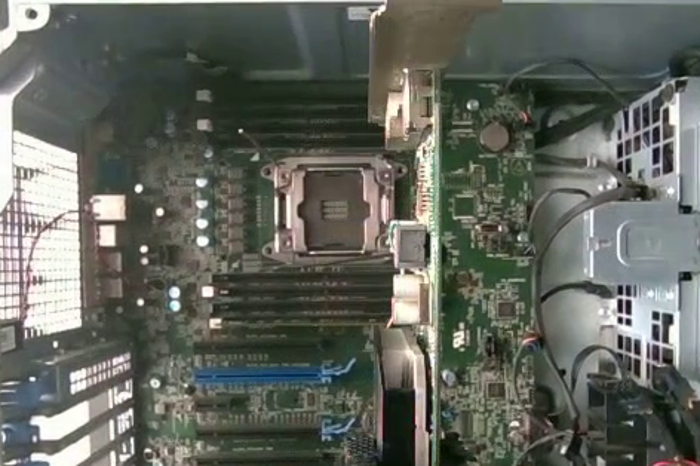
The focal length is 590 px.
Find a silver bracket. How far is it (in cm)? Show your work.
Position in the image: (639, 242)
Endpoints: (659, 202), (659, 284)
Size in pixels = 284 - 202 = 82 px
True size ≈ 4.8 cm
Depth = focal length × true size / size in pixels = 590 × 4.8 / 82 = 34.5 cm
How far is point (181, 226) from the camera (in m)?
0.41
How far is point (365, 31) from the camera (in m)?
0.33
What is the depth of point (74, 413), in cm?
32.7
